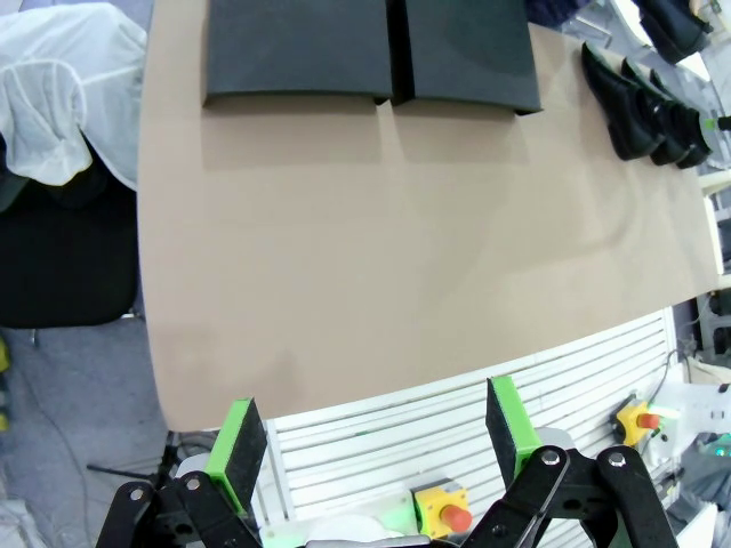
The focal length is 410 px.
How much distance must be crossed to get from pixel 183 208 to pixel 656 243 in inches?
32.65

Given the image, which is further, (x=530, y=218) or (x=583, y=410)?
(x=583, y=410)

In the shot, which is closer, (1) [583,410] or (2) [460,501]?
(2) [460,501]

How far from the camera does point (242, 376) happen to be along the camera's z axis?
422 mm

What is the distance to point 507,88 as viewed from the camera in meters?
0.51

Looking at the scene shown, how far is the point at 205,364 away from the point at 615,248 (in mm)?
666

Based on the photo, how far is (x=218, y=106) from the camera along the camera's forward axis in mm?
447

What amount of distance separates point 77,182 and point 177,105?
2.030ft

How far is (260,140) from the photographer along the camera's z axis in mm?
460

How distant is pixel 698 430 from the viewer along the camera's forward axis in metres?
0.68

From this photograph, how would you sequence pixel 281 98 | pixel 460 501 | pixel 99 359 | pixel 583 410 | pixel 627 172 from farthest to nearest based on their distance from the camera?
pixel 99 359, pixel 583 410, pixel 627 172, pixel 460 501, pixel 281 98

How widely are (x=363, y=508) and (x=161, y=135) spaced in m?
0.60

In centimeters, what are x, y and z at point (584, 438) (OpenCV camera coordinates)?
(44.7, 32.9, 74.0)

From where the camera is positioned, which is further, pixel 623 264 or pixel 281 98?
pixel 623 264

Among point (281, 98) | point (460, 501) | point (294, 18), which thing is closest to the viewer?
point (294, 18)

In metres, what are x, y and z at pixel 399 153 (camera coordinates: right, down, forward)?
(0.038, -0.165, 0.519)

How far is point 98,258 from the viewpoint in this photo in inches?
33.71

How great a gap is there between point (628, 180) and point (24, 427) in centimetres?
181.2

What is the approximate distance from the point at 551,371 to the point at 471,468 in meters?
0.24

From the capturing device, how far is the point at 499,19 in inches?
19.66

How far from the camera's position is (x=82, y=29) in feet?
1.75

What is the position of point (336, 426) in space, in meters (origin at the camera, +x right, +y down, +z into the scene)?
(-0.049, 0.216, 0.590)

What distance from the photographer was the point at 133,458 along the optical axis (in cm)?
108.0
